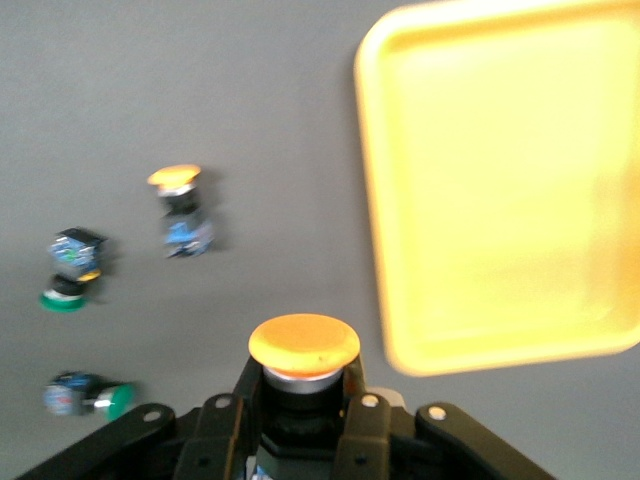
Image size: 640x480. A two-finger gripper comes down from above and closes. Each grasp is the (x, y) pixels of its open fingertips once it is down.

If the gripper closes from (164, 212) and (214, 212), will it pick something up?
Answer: Yes

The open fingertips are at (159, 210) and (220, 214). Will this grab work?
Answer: Yes

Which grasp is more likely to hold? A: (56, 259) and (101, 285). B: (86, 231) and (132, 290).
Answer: A

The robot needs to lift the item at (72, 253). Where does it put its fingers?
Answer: [[42, 266], [115, 287]]

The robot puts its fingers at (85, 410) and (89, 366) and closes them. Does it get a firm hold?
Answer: Yes

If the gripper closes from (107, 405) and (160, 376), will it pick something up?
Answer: No

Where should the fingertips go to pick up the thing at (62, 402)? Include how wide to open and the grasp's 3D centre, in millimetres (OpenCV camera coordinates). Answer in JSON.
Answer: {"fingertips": [[95, 361], [95, 416]], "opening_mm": 77, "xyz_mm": [-256, 167, 432]}

